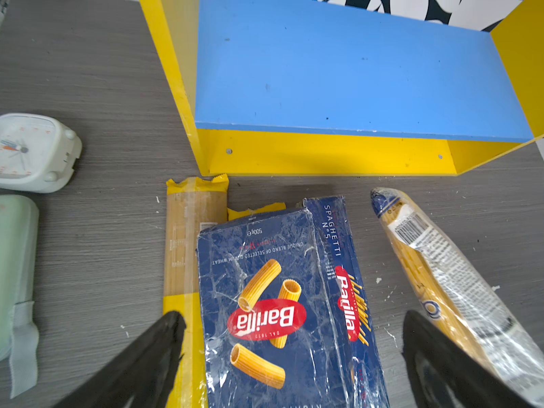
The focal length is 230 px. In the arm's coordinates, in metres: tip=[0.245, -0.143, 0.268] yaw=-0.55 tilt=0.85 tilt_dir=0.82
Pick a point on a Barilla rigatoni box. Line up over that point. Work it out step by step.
Barilla rigatoni box: pixel (273, 300)
Going straight down, the gripper lands at: (254, 302)
Error right in the picture ≈ 0.019 m
Error up in the picture ≈ 0.002 m
Picture right, in the arm's axes = (cos(yaw), sin(yaw)) = (cos(-0.55), sin(-0.55)) = (0.853, -0.523)
Picture up, in the arm's axes = (-sin(yaw), cos(yaw)) = (0.523, 0.853)
Move = error right × picture right + error up × picture up = 0.019 × (0.853, -0.523) + 0.002 × (0.523, 0.853) = (0.017, -0.008) m
New position = tip + move = (0.245, -0.143) + (0.017, -0.008) = (0.262, -0.151) m
Distance to move = √(0.017² + (-0.008)²) = 0.019 m
Lined up to begin with (within 0.02 m)? 0.019 < 0.02, so yes
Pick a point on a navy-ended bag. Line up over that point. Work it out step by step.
Navy-ended bag: pixel (450, 275)
Going straight down, the gripper lands at: (254, 302)
Error right in the picture ≈ 0.186 m
Error up in the picture ≈ 0.022 m
Picture right, in the arm's axes = (cos(yaw), sin(yaw)) = (cos(-0.55), sin(-0.55)) = (0.853, -0.523)
Picture up, in the arm's axes = (-sin(yaw), cos(yaw)) = (0.523, 0.853)
Move = error right × picture right + error up × picture up = 0.186 × (0.853, -0.523) + 0.022 × (0.523, 0.853) = (0.170, -0.079) m
New position = tip + move = (0.245, -0.143) + (0.170, -0.079) = (0.415, -0.222) m
Distance to move = √(0.170² + (-0.079)²) = 0.187 m
Lined up to begin with (within 0.02 m)? 0.187 ≥ 0.02, so no
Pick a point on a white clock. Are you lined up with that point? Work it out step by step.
White clock: pixel (26, 151)
Going straight down, the gripper lands at: (254, 302)
Error right in the picture ≈ -0.288 m
Error up in the picture ≈ 0.166 m
Picture right, in the arm's axes = (cos(yaw), sin(yaw)) = (cos(-0.55), sin(-0.55)) = (0.853, -0.523)
Picture up, in the arm's axes = (-sin(yaw), cos(yaw)) = (0.523, 0.853)
Move = error right × picture right + error up × picture up = -0.288 × (0.853, -0.523) + 0.166 × (0.523, 0.853) = (-0.159, 0.292) m
New position = tip + move = (0.245, -0.143) + (-0.159, 0.292) = (0.086, 0.149) m
Distance to move = √((-0.159)² + 0.292²) = 0.332 m
Lined up (within 0.02 m)? 0.332 ≥ 0.02, so no
